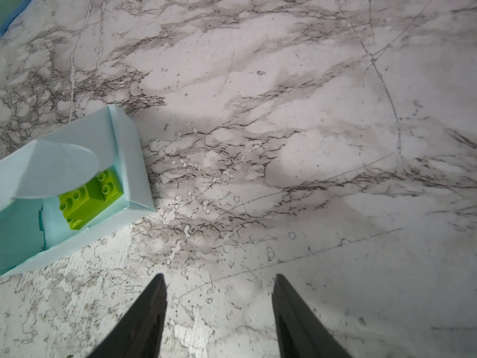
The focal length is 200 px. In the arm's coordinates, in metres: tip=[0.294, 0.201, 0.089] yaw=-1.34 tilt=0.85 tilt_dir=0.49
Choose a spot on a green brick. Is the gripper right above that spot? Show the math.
Green brick: at (90, 199)
Going straight down, the gripper lands at: (244, 269)
Offset right in the image ≈ -0.142 m
Offset up in the image ≈ 0.059 m
Image right, in the arm's axes = (cos(yaw), sin(yaw)) = (cos(-1.34), sin(-1.34)) = (0.229, -0.973)
Image up, in the arm's axes = (-sin(yaw), cos(yaw)) = (0.973, 0.229)
Move = offset right * image right + offset up * image up = -0.142 * (0.229, -0.973) + 0.059 * (0.973, 0.229) = (0.025, 0.152) m
Goal = tip + move = (0.294, 0.201) + (0.025, 0.152) = (0.319, 0.353) m
Distance to move = sqrt(0.025^2 + 0.152^2) = 0.154 m
Lined up (within 0.02 m)? 0.154 >= 0.02, so no
